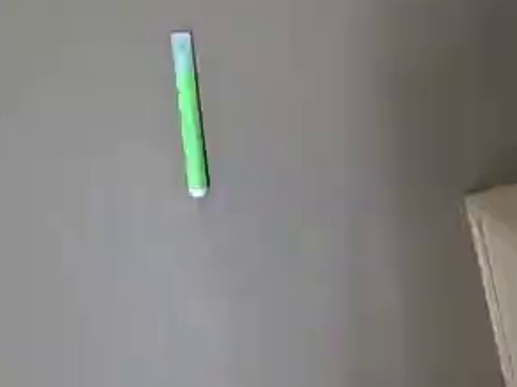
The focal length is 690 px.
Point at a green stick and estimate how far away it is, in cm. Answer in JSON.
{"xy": [189, 112], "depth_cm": 56.3}
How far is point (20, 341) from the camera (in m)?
0.591
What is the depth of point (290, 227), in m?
0.579
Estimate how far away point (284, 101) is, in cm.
56.3
